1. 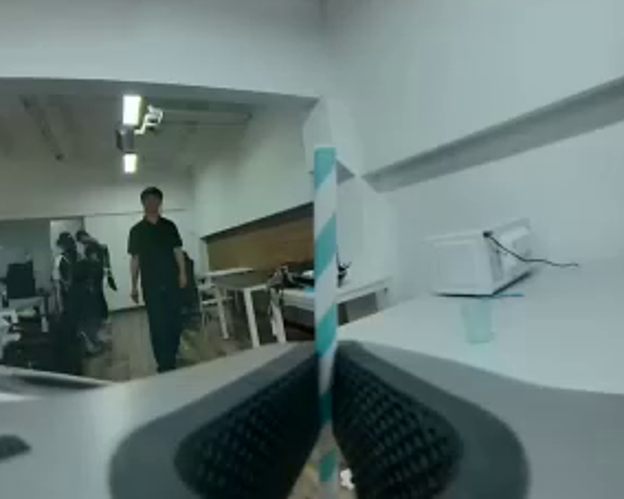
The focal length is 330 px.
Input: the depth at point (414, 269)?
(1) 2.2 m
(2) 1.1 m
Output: 1
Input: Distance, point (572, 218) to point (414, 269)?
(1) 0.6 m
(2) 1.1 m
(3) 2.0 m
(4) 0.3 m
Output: 2
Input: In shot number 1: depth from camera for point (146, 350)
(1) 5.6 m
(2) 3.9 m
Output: 2
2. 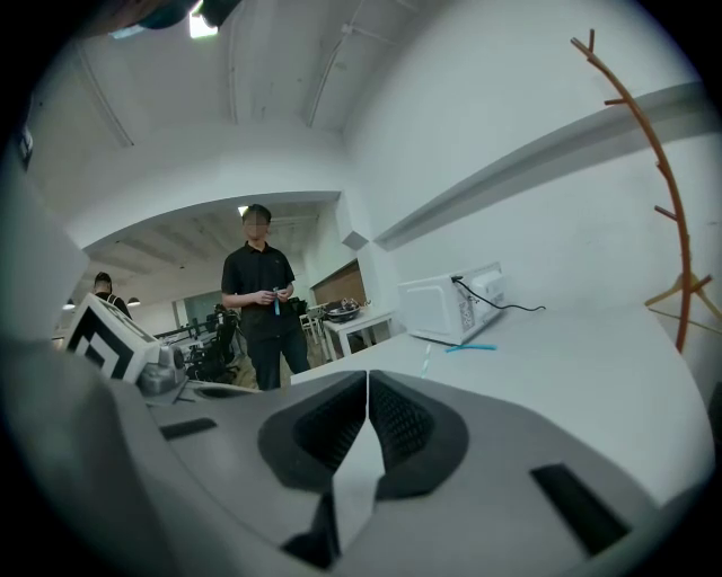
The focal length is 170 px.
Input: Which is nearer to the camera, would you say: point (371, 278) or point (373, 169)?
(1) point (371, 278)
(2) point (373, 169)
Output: 2
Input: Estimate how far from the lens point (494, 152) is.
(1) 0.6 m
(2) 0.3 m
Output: 1
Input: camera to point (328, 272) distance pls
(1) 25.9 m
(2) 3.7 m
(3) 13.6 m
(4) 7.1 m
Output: 2
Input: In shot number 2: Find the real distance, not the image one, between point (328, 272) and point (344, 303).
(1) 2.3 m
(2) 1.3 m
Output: 1
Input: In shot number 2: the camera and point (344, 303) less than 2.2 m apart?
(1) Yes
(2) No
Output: 1
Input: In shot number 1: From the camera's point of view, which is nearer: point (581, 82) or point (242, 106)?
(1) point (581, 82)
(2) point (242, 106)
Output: 1
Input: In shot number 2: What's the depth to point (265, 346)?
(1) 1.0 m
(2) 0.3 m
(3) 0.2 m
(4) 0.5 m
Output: 1
